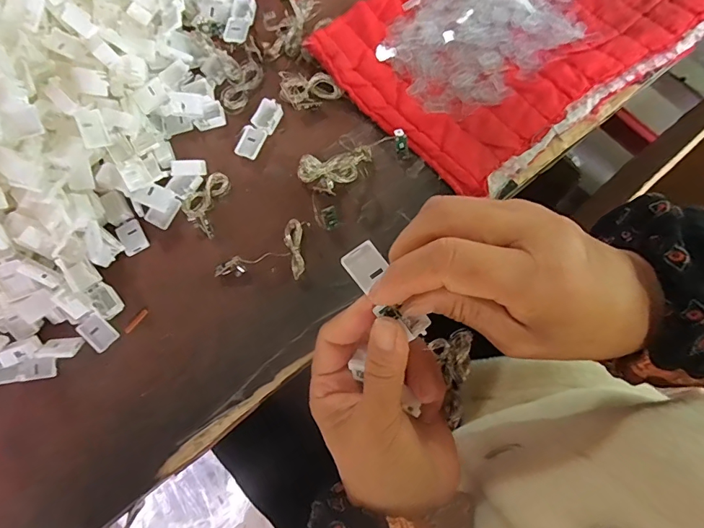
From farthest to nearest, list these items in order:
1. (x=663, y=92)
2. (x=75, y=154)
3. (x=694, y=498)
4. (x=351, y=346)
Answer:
(x=663, y=92)
(x=75, y=154)
(x=351, y=346)
(x=694, y=498)

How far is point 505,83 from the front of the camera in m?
0.38

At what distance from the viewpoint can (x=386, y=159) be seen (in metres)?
0.38

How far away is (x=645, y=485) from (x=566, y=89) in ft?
1.04

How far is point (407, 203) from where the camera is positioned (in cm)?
36.6

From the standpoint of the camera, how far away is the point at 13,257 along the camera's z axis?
32.3 centimetres

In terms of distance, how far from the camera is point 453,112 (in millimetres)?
377

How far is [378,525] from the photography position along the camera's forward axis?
0.729 ft

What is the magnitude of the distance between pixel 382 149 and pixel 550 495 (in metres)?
0.28

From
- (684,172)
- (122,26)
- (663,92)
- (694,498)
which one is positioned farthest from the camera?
(663,92)

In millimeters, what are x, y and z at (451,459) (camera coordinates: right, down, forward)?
(55, 109, 245)

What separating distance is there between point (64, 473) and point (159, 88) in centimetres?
31.1

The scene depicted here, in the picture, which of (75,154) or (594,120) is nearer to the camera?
(75,154)

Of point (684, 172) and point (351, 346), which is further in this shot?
point (684, 172)

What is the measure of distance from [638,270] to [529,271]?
0.08 m

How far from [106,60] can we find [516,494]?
39.5 centimetres

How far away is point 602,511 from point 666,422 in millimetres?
51

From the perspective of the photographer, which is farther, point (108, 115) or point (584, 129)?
point (584, 129)

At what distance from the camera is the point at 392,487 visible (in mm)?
220

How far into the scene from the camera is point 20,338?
13.62 inches

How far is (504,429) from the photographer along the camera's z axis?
31.4 centimetres

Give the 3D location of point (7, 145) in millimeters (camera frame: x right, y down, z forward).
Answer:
(-234, -81, 300)

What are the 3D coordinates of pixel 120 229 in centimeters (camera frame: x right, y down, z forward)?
(-19.3, -2.9, 36.9)
